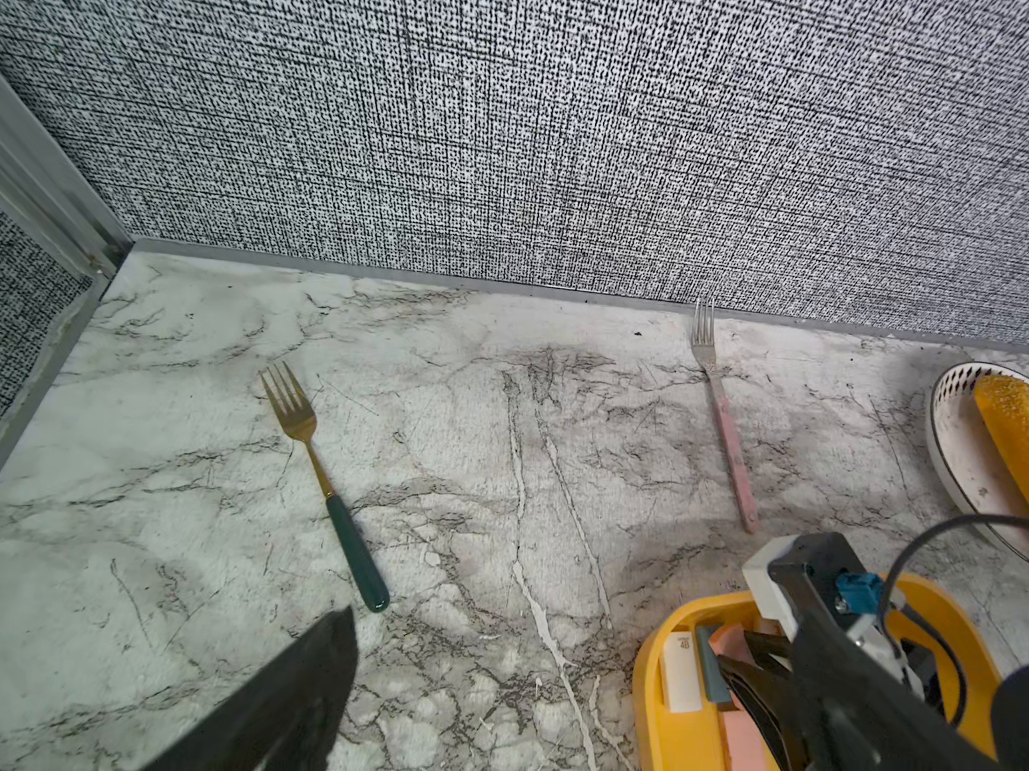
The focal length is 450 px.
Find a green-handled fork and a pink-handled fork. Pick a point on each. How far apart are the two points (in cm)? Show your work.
Green-handled fork: at (290, 403), depth ≈ 34.3 cm
Pink-handled fork: at (703, 326), depth ≈ 45.4 cm
Gap in the image plane ≈ 35.9 cm
Depth gap = 45.4 - 34.3 = 11.1 cm
Total distance = √(gap in the image plane² + depth gap²) = √(35.9² + 11.1²) = 37.6 cm
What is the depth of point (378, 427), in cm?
35.1
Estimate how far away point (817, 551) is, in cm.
20.2
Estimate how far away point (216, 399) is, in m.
0.34
